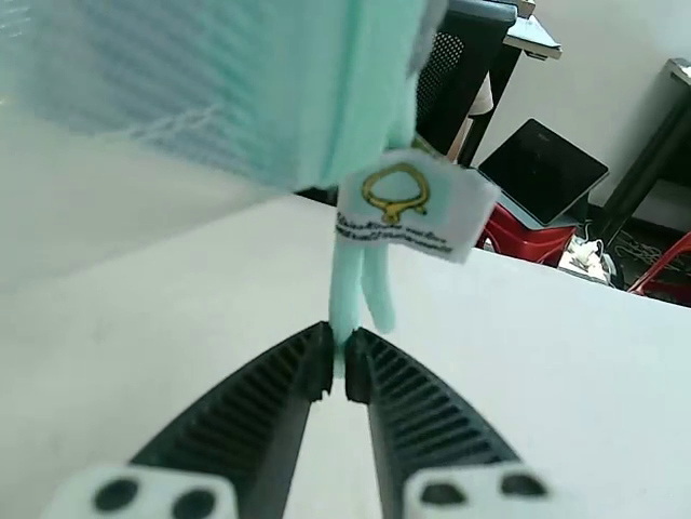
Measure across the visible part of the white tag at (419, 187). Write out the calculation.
Physical size ≈ 2.5 cm
Endpoints: (408, 246), (426, 153)
Apparent size = √((426 - 408)² + (246 - 153)²) = 95 px
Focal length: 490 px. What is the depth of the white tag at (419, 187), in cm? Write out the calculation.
Depth = focal length · physical size / apparent size = 490 · 2.5 / 95 = 12.9 cm
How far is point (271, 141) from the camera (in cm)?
10.8
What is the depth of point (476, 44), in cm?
41.5
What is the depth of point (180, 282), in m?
0.31
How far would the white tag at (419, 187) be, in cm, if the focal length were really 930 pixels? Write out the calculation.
Depth = focal length · physical size / apparent size = 930 · 2.5 / 95 = 24.5 cm
